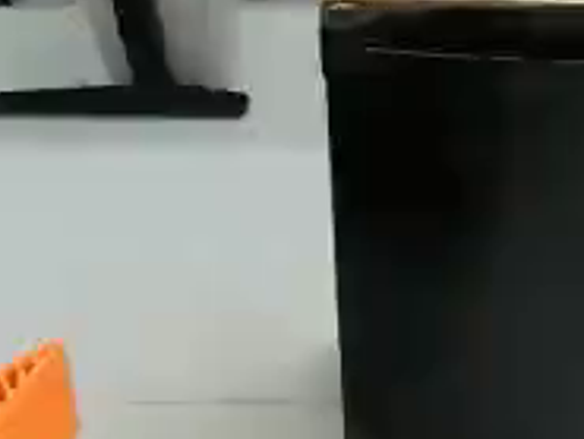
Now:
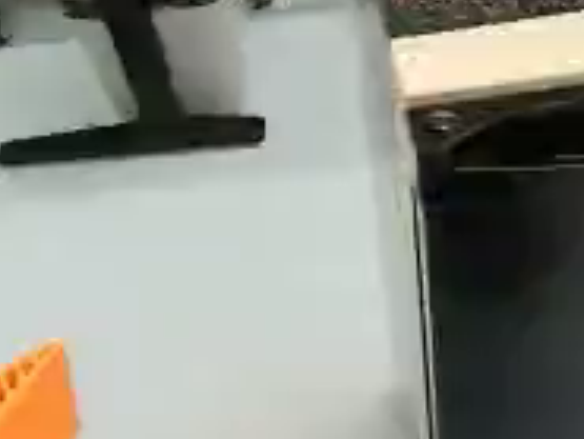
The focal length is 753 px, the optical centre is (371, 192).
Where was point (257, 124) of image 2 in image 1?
[240, 99]
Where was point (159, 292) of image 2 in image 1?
[131, 240]
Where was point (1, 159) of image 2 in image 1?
out of view
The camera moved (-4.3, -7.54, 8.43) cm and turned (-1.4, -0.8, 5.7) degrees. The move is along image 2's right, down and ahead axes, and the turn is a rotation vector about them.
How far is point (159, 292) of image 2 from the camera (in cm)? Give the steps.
In image 1: (131, 240)
Lens distortion: small
Without the rotation = (131, 240) rotated by (1.4, 0.8, -5.7) degrees = (148, 244)
Shift in y = 244 - 292 = -48 px
Pixels from centre = 244 - 192 = 52 px
Depth = (focal length · move down - pixels from centre · move ahead) / shift = (753 · (-7.54) - 52 · 8.43) / (-48) = (-5677.62 - 438.36) / (-48) = -6115.98 / (-48) = 127.4 cm
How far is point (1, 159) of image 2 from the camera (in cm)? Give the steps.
In image 1: out of view, so can't triangulate
Depth ≈ 157.5 cm
